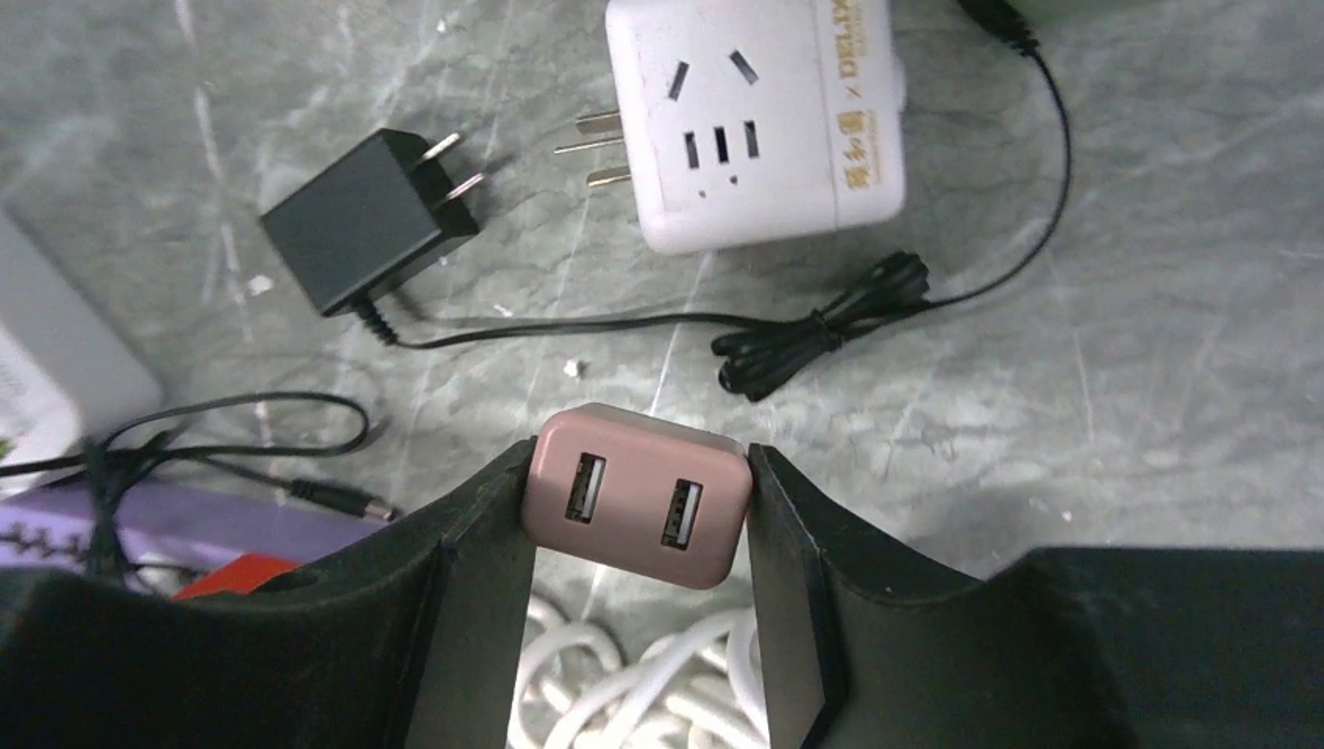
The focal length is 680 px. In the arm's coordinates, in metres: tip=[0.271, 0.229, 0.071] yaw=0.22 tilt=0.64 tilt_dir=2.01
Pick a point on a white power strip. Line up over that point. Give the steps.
White power strip: pixel (761, 81)
Where the gripper would land: (648, 456)
Gap right in the image ≈ 0.023 m
Gap up in the image ≈ 0.078 m
Image right, in the arm's axes = (cos(yaw), sin(yaw)) = (cos(0.22), sin(0.22)) = (0.976, 0.218)
Image up, in the arm's axes = (-sin(yaw), cos(yaw)) = (-0.218, 0.976)
Move = gap right * image right + gap up * image up = 0.023 * (0.976, 0.218) + 0.078 * (-0.218, 0.976) = (0.005, 0.081) m
Target = tip + move = (0.271, 0.229) + (0.005, 0.081) = (0.276, 0.310) m
Distance to move = sqrt(0.005^2 + 0.081^2) = 0.081 m
Lined up to begin with (within 0.02 m)? 0.081 >= 0.02, so no
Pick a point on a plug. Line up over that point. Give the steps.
Plug: pixel (640, 482)
Where the gripper would land: (648, 456)
Gap right in the image ≈ 0.004 m
Gap up in the image ≈ 0.006 m (measured parallel to the ground, though from here the point appears below the landing spot)
Image right, in the arm's axes = (cos(yaw), sin(yaw)) = (cos(0.22), sin(0.22)) = (0.976, 0.218)
Image up, in the arm's axes = (-sin(yaw), cos(yaw)) = (-0.218, 0.976)
Move = gap right * image right + gap up * image up = 0.004 * (0.976, 0.218) + 0.006 * (-0.218, 0.976) = (0.003, 0.007) m
Target = tip + move = (0.271, 0.229) + (0.003, 0.007) = (0.274, 0.236) m
Distance to move = sqrt(0.003^2 + 0.007^2) = 0.008 m
Lined up to begin with (within 0.02 m)? 0.008 < 0.02, so yes
